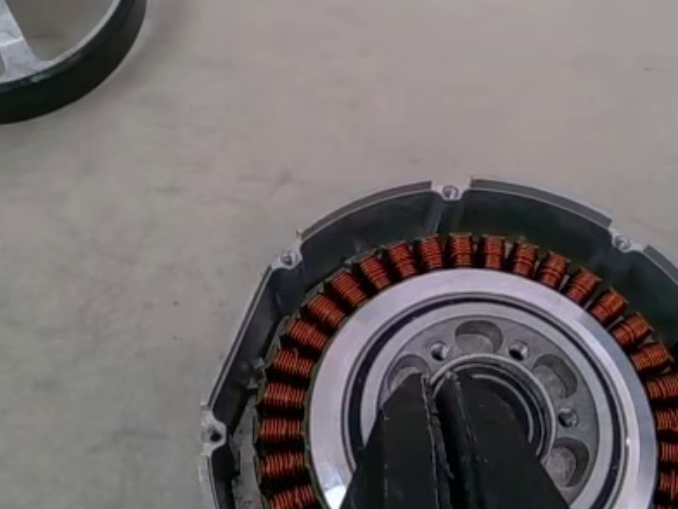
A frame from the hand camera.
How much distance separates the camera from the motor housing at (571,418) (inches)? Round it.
about 4 inches
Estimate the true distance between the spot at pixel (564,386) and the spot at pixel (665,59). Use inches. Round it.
about 5 inches
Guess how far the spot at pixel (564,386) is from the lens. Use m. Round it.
about 0.12 metres
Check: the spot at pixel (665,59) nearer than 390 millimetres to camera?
yes
